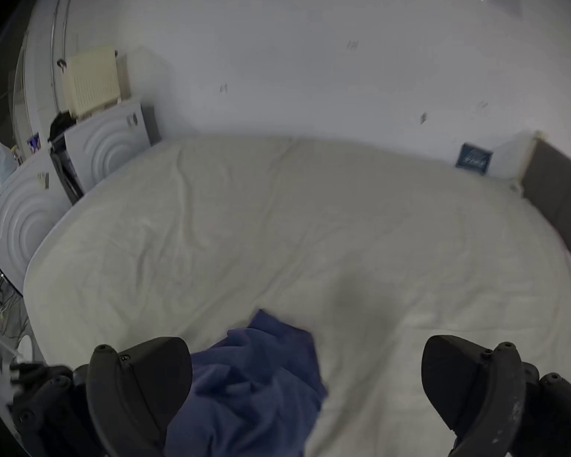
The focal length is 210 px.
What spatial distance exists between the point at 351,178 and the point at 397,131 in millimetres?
460

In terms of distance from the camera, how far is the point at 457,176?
618 millimetres

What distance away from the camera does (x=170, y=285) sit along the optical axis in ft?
1.112

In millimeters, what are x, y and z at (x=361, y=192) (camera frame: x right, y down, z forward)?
(198, -95, 522)

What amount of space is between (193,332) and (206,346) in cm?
3.4

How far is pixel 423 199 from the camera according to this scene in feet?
1.621

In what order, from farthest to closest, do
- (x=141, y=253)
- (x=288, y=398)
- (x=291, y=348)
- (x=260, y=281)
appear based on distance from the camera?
1. (x=141, y=253)
2. (x=260, y=281)
3. (x=291, y=348)
4. (x=288, y=398)

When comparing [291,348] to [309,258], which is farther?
[309,258]

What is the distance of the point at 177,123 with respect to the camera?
115.9 cm

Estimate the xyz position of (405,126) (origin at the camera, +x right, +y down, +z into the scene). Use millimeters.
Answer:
(515, -459, 755)

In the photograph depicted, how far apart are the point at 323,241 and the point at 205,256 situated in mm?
228

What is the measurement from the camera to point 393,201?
49.1 cm

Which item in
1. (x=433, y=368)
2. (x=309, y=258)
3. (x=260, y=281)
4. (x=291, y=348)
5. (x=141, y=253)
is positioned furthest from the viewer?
(x=141, y=253)

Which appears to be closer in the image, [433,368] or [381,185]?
[433,368]

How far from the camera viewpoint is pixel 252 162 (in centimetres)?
69.1

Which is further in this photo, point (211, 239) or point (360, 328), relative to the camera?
point (211, 239)

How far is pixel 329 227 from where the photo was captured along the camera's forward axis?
0.424 meters

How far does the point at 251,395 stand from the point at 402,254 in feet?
1.137

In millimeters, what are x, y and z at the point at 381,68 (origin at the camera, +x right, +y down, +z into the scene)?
(372, -666, 641)

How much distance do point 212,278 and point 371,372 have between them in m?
0.289

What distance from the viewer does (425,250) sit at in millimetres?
357

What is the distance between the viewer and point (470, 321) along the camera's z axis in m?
0.231

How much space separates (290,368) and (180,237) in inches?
13.59
